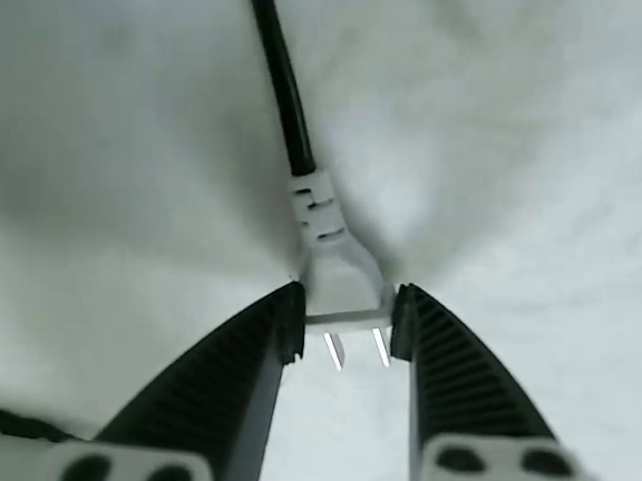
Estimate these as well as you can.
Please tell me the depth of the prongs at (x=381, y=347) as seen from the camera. The camera is 13.8 cm from the prongs at (x=381, y=347).
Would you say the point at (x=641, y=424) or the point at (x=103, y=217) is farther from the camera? The point at (x=641, y=424), it's more distant.
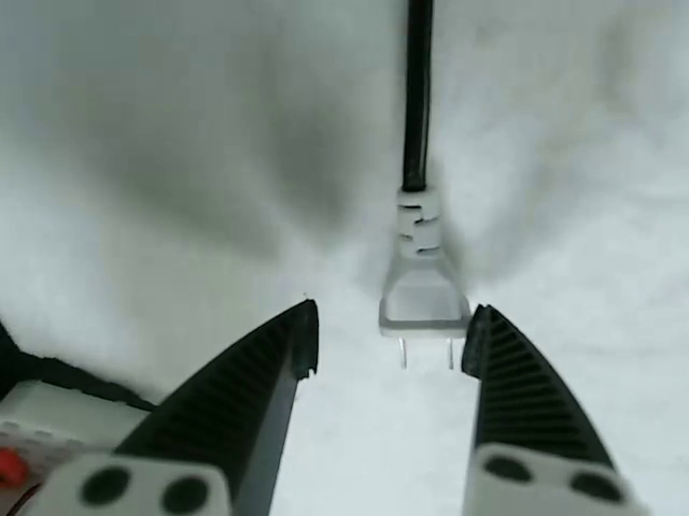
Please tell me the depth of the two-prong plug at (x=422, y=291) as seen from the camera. The camera is 12.8 cm from the two-prong plug at (x=422, y=291).
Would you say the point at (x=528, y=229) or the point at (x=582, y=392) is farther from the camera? The point at (x=582, y=392), it's more distant.
